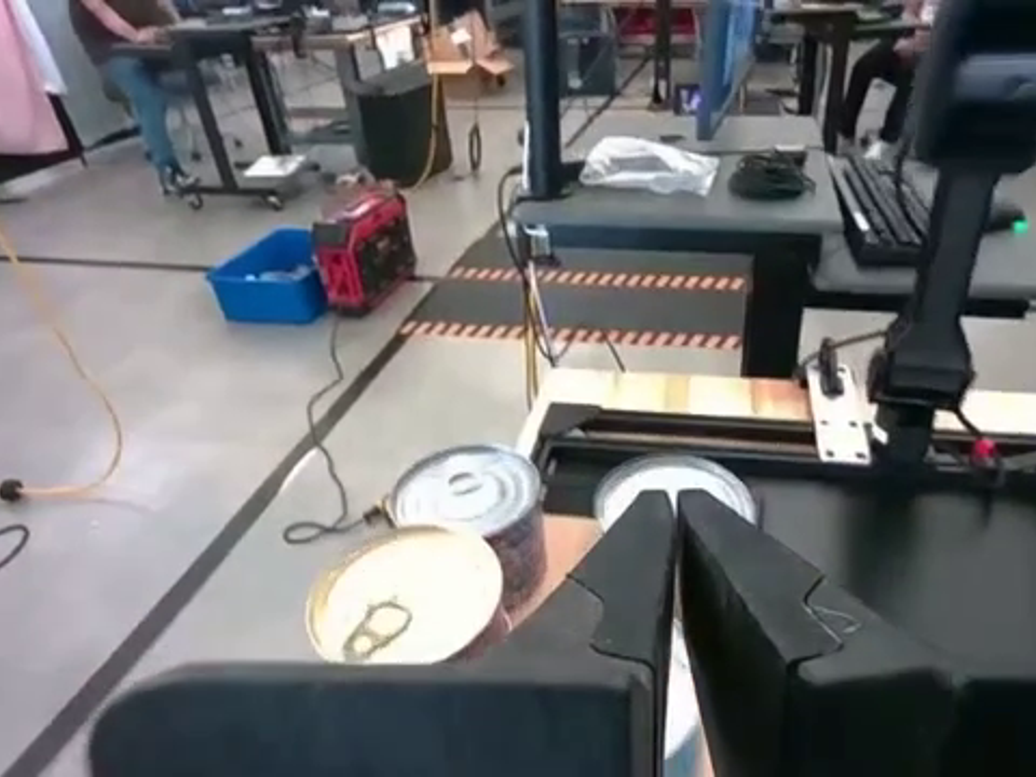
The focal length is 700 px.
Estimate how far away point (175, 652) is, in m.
1.544
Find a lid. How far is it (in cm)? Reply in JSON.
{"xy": [404, 603], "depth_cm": 31.0}
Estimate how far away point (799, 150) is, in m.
1.203
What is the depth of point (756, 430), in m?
0.803
